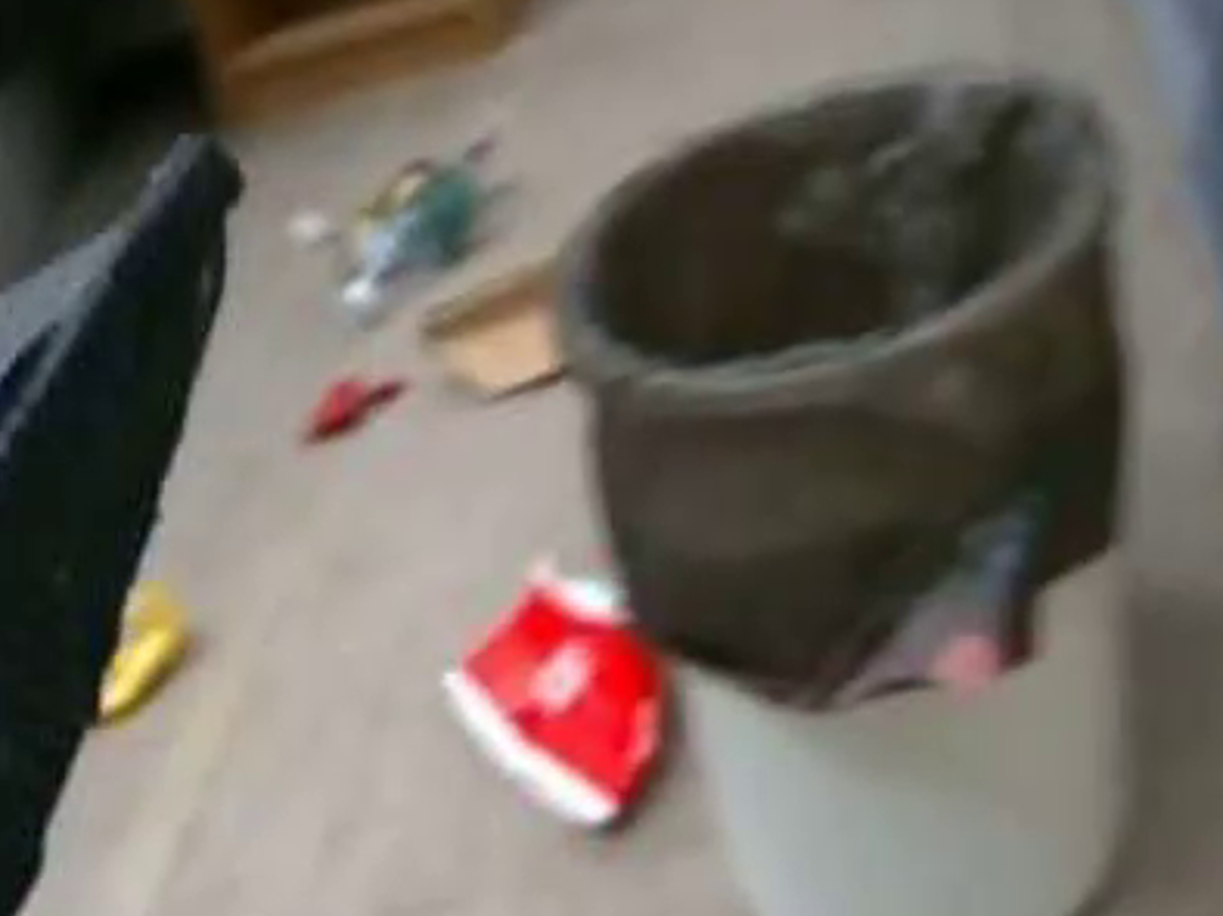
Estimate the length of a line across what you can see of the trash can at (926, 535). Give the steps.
Real size: about 20.5 cm
Edges: (615, 551), (1111, 526)
Size in the image = sqrt((1111 - 615)^2 + (551 - 526)^2) = 497 px
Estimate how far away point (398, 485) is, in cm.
116.7
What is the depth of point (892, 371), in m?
0.55
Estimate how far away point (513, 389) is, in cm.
123.6
